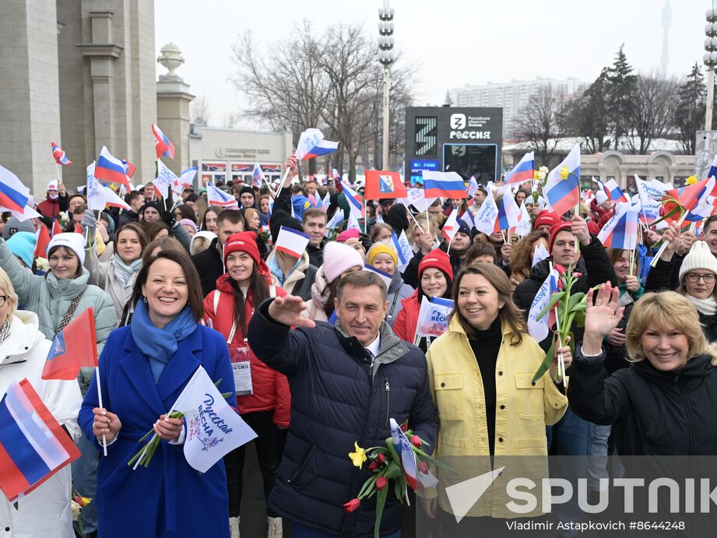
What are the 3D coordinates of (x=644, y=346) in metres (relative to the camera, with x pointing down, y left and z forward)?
(0.34, -1.28, 3.04)

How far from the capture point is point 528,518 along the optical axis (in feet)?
11.2

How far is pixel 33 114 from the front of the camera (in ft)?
52.6

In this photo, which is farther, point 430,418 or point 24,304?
point 24,304

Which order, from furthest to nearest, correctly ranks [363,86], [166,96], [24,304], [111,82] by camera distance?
[363,86], [166,96], [111,82], [24,304]

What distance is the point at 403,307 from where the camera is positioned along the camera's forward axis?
511 cm

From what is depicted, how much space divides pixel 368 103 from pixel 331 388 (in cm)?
5028

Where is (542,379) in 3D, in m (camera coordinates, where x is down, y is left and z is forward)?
(0.55, -0.91, 3.38)

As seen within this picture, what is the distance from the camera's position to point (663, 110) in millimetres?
71699

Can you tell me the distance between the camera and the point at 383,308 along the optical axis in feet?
10.6

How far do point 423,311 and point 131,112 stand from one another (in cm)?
2154

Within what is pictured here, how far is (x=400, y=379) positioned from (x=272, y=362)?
1.93 ft

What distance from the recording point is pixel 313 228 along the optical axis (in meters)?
7.05

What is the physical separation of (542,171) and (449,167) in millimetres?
20760

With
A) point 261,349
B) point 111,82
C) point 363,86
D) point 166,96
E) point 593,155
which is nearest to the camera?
point 261,349

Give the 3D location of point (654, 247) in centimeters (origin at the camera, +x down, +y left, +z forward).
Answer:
(-24, -320, 733)

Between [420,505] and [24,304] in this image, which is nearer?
[420,505]

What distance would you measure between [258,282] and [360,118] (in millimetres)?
49402

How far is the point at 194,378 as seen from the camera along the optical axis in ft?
9.53

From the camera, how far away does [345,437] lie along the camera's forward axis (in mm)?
3078

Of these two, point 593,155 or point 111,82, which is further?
point 593,155

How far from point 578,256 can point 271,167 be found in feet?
119

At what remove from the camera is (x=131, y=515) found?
3061 millimetres
